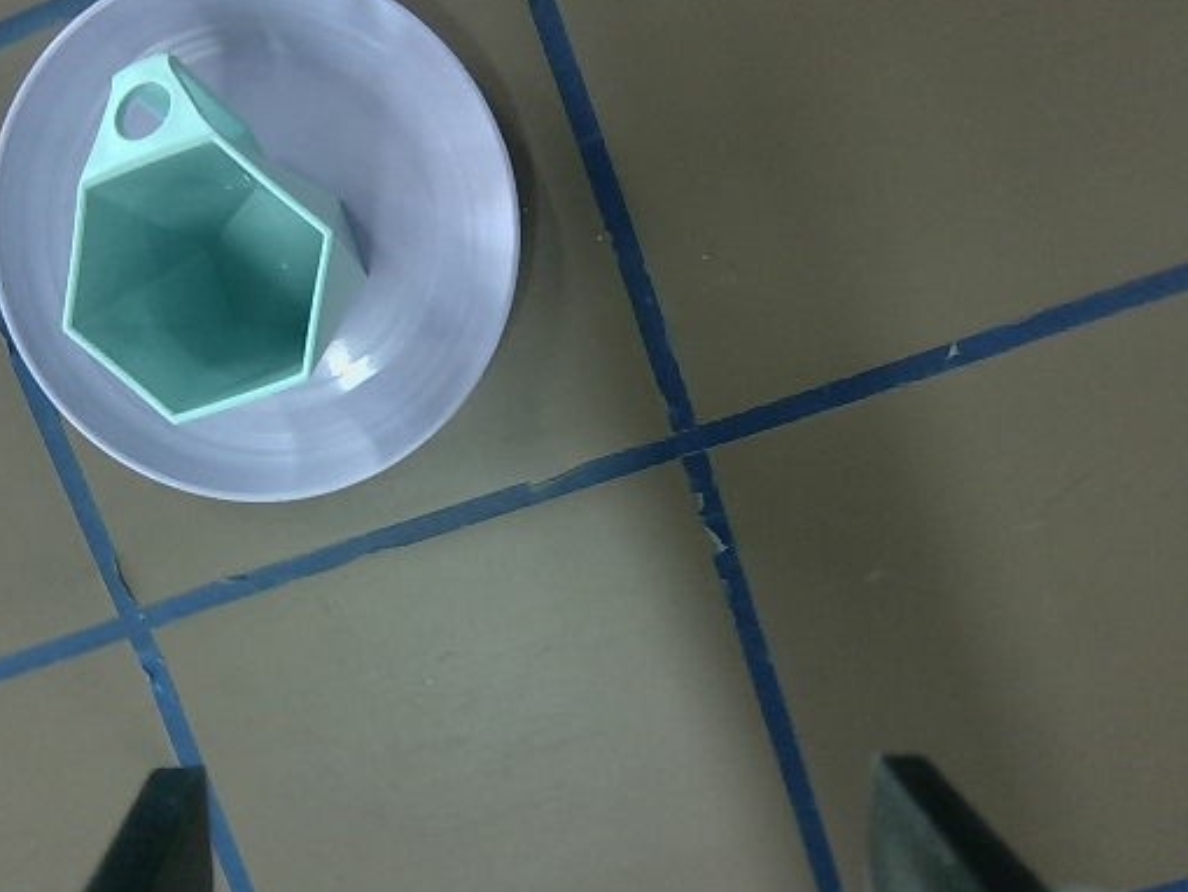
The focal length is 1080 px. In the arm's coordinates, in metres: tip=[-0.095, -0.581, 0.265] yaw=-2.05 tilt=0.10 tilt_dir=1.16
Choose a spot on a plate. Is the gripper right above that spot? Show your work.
Plate: pixel (351, 92)
Spot straight below the gripper: (549, 459)
Error right in the image ≈ -0.074 m
Error up in the image ≈ 0.144 m
Image right, in the arm's axes = (cos(yaw), sin(yaw)) = (cos(-2.05), sin(-2.05)) = (-0.461, -0.887)
Image up, in the arm's axes = (-sin(yaw), cos(yaw)) = (0.887, -0.461)
Move = error right · image right + error up · image up = -0.074 · (-0.461, -0.887) + 0.144 · (0.887, -0.461) = (0.162, -0.001) m
Goal = tip + move = (-0.095, -0.581) + (0.162, -0.001) = (0.067, -0.582) m
Length of the move = √(0.162² + (-0.001)²) = 0.162 m
Lined up (within 0.02 m)? 0.162 ≥ 0.02, so no
